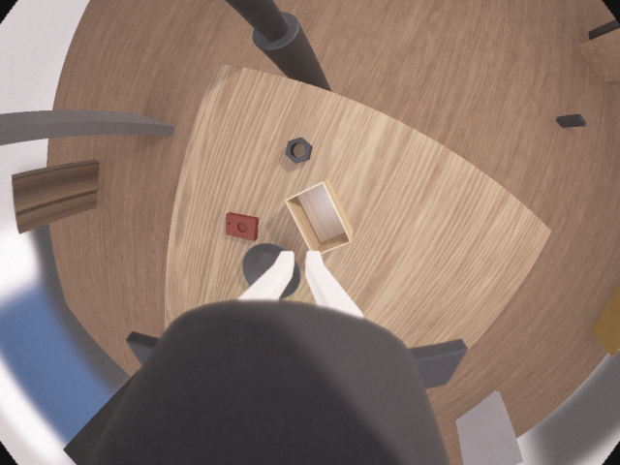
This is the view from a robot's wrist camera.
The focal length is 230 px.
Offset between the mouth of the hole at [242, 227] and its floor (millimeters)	7 mm
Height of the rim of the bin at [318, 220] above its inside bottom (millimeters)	60 mm
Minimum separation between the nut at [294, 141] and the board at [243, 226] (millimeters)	126 mm
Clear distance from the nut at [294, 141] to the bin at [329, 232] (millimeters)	43 mm
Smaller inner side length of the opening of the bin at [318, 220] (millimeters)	60 mm
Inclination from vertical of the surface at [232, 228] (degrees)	88°
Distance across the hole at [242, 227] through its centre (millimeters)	21 mm
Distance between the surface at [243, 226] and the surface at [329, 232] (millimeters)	164 mm
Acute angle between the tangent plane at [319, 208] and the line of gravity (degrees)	90°
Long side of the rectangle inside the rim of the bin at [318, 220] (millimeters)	94 mm
